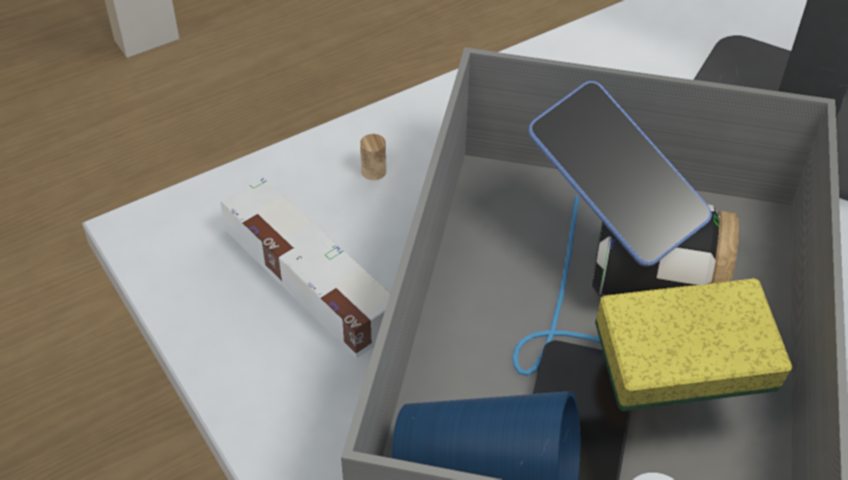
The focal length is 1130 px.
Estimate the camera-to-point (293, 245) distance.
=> Estimated at 35.7 in.
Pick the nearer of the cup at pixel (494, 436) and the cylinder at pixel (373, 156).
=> I'd say the cup.
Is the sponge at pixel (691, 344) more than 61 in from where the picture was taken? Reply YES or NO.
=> NO
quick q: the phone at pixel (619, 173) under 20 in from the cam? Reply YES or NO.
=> NO
